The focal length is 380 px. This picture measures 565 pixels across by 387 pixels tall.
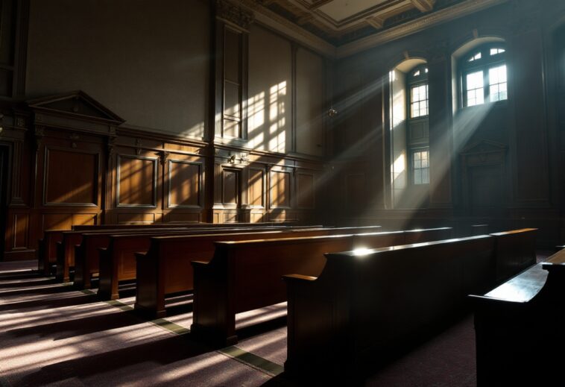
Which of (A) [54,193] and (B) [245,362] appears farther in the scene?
(A) [54,193]

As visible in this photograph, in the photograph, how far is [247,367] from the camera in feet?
7.72

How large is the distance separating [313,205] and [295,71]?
4.58 meters

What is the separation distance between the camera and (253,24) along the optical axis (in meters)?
11.5

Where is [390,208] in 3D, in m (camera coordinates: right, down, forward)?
(3.55, 0.49, 12.46)

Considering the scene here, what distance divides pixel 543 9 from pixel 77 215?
12328 millimetres

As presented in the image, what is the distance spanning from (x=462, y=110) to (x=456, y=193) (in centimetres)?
258

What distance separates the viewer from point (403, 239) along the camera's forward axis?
4.84 metres

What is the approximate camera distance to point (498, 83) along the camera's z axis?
11.1 meters

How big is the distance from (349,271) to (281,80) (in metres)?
10.9

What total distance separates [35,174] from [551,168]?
11889 mm

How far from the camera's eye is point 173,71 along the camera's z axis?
31.5 ft

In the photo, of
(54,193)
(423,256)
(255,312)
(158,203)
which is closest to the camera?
(423,256)

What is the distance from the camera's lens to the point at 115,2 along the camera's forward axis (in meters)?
8.64

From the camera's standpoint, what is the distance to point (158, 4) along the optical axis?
30.7 ft

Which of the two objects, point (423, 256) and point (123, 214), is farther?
point (123, 214)

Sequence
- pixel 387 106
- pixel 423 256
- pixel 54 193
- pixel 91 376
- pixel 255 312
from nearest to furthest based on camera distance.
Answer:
pixel 91 376 → pixel 423 256 → pixel 255 312 → pixel 54 193 → pixel 387 106

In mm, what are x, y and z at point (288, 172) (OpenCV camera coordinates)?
(183, -683, 12469)

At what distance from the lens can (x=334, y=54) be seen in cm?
1418

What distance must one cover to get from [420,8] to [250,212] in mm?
7992

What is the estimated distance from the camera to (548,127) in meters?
9.72

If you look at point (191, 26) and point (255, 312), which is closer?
point (255, 312)

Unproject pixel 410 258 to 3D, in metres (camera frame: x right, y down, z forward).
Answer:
(0.90, 0.45, 2.67)
